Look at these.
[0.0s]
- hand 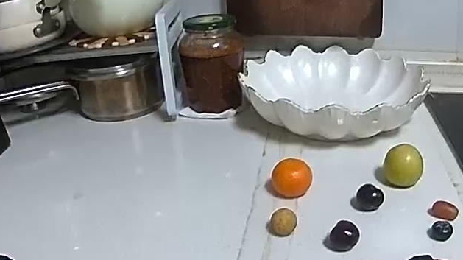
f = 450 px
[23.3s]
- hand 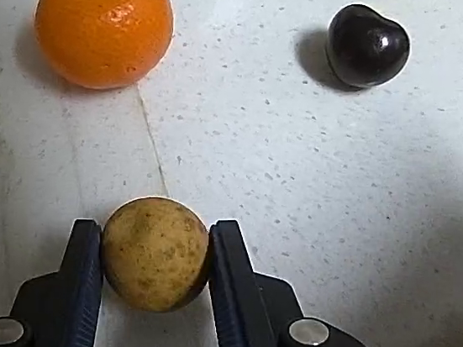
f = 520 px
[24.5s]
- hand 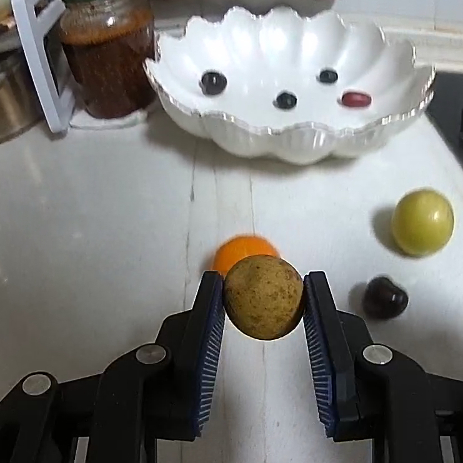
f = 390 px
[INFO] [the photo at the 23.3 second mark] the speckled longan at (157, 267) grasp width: 2.4 cm
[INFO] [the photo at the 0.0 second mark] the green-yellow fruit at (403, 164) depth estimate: 46.8 cm
